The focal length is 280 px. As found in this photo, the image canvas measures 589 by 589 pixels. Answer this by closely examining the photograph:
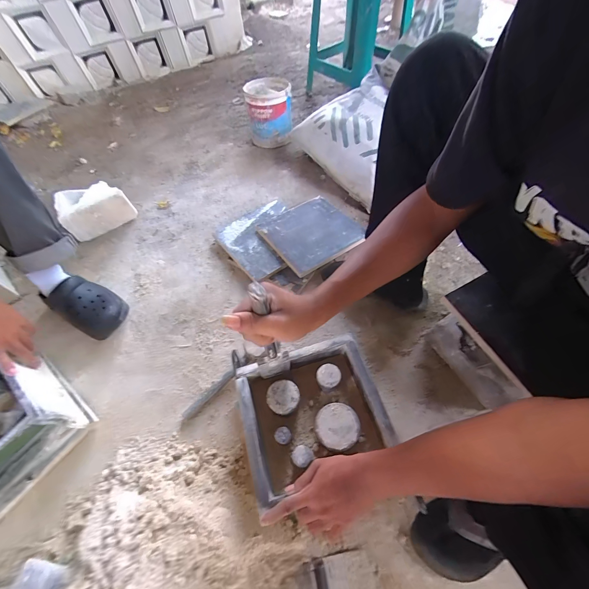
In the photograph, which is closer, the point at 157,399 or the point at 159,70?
the point at 157,399

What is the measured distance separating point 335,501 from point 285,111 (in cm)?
118.8

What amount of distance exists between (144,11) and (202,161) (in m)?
0.98

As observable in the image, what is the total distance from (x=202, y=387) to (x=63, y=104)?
5.398 feet

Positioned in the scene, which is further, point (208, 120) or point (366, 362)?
point (208, 120)

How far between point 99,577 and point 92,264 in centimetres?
71.9

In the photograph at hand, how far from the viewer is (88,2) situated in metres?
1.27

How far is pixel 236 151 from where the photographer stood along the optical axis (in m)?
1.11

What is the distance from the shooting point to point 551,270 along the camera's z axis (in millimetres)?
351

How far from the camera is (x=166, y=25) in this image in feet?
4.76

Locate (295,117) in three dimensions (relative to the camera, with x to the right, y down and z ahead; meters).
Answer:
(0.003, -0.794, 1.236)

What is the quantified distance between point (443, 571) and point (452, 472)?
0.34 metres

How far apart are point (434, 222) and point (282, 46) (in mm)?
2128

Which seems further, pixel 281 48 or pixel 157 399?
pixel 281 48

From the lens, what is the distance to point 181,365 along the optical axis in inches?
25.99

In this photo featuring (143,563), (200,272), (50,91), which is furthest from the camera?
(50,91)

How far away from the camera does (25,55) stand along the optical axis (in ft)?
4.19

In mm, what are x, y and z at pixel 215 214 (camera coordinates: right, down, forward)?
(-264, -268, 926)

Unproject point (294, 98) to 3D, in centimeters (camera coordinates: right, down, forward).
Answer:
(-0.1, -99.2, 139.4)

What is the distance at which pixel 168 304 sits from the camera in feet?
2.42

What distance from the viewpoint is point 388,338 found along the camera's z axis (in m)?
0.67

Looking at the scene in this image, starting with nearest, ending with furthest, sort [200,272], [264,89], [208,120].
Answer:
[200,272] < [264,89] < [208,120]

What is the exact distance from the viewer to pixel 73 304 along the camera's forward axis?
64.8 centimetres
